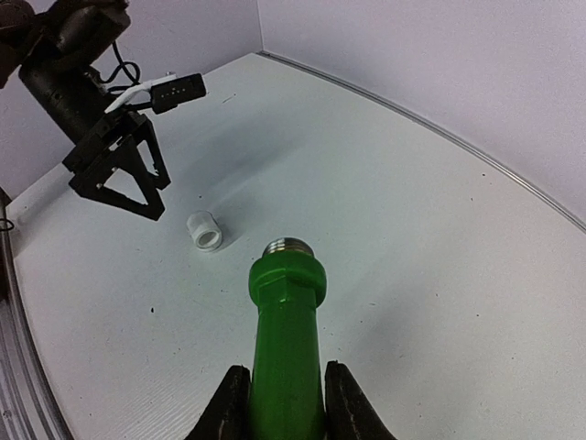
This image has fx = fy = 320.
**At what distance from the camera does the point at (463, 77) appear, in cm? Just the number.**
43.9

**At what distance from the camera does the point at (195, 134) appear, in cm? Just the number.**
54.4

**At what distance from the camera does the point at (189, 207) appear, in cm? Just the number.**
43.8

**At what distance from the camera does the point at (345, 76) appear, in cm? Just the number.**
64.2

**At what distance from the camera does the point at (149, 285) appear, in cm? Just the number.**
36.7

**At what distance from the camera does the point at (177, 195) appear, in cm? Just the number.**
45.5

